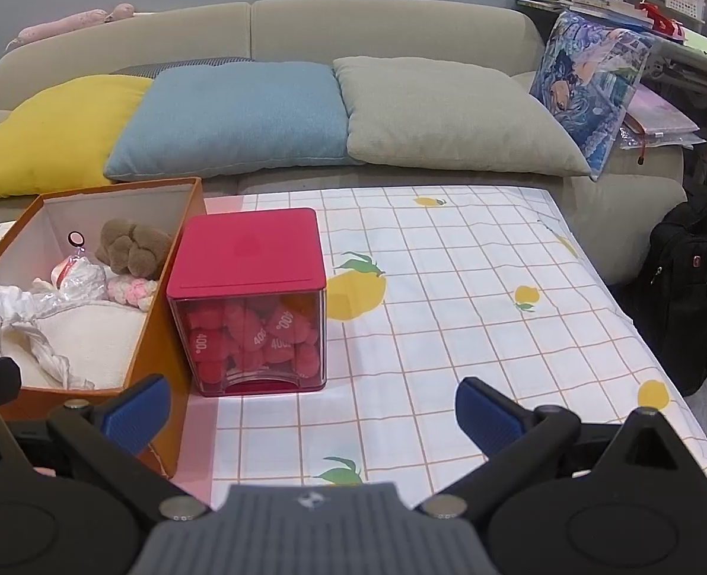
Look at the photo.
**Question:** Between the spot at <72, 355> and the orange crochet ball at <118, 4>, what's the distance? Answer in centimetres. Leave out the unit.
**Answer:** No orange crochet ball in view.

